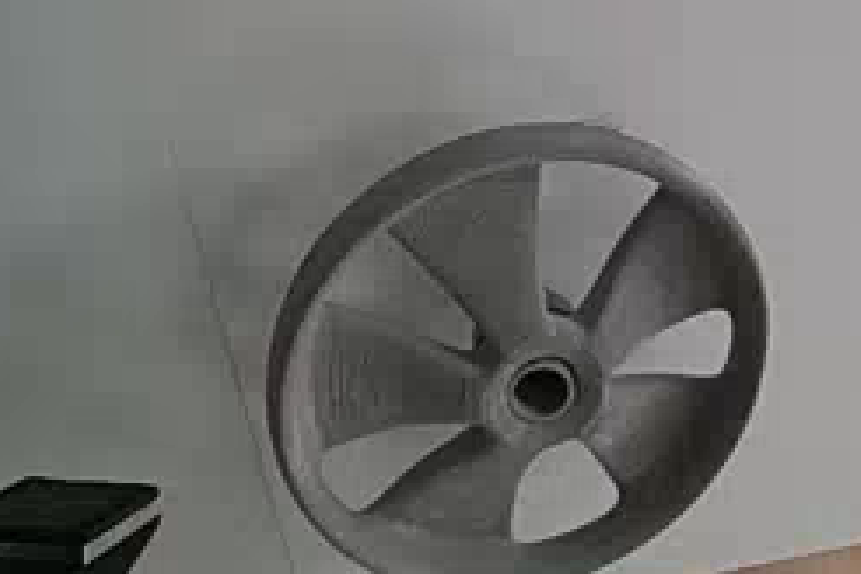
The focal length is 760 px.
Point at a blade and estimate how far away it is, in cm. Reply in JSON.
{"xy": [390, 379], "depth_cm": 40.9}
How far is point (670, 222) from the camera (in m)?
0.425
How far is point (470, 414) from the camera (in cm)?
41.0
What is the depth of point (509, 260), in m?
0.406
